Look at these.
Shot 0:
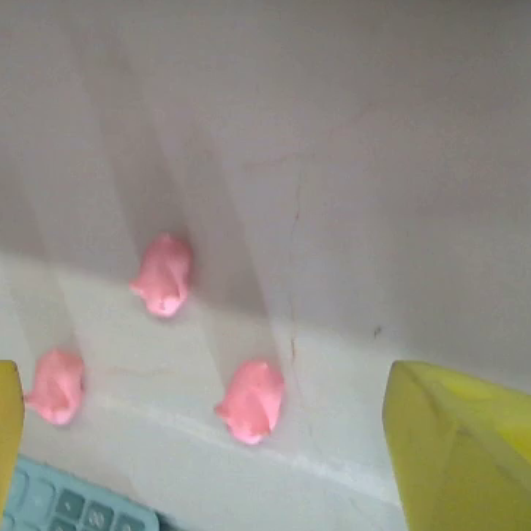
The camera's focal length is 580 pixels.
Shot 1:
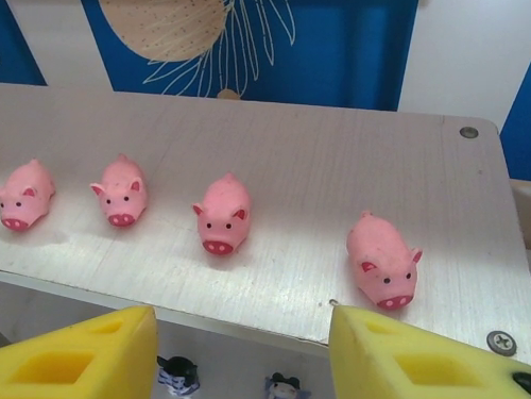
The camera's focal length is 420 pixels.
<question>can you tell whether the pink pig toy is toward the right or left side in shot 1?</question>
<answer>Right.</answer>
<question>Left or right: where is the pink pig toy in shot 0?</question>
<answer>Left.</answer>
